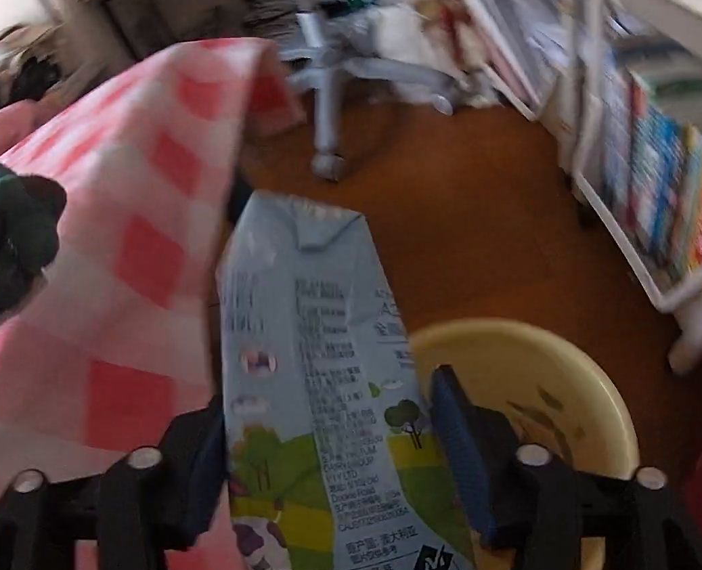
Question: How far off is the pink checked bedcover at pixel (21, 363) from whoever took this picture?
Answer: The depth is 0.151 meters.

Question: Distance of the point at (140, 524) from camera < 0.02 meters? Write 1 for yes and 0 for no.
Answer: 0

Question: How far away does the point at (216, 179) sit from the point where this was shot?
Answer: About 0.341 meters from the camera.

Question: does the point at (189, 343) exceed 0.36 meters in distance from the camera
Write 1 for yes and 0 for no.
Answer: 0

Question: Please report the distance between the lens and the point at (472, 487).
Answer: I'd say 0.078 meters.

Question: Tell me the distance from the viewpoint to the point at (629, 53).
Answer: Depth: 0.385 meters.

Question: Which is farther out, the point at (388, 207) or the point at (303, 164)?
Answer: That would be the point at (303, 164).

